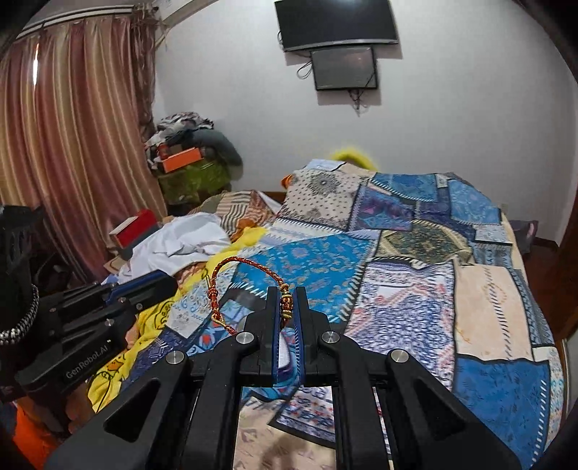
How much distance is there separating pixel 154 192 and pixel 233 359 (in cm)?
191.3

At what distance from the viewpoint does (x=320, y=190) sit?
67.4 centimetres

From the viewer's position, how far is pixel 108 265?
102.7 centimetres

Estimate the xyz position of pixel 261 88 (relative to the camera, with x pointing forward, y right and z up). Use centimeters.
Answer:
(134.7, -14.9, 108.8)

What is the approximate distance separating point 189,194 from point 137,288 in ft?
5.182

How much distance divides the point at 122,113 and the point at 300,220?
1789 mm

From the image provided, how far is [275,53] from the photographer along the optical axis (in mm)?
1145

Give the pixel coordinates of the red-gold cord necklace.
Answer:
[287,302]

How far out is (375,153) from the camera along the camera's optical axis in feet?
4.316

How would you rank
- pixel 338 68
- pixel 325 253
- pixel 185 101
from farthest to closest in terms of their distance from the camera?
pixel 185 101 > pixel 338 68 > pixel 325 253

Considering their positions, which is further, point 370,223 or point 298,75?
point 298,75

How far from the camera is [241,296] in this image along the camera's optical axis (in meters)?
0.363

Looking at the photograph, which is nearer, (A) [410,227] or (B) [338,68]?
(A) [410,227]

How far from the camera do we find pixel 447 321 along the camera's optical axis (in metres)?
0.220

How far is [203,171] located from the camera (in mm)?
1559

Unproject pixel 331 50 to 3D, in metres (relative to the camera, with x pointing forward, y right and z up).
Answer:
(0.963, 0.300, 1.136)

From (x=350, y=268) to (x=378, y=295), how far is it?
7.8 cm

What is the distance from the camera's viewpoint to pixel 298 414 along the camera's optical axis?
0.165 metres
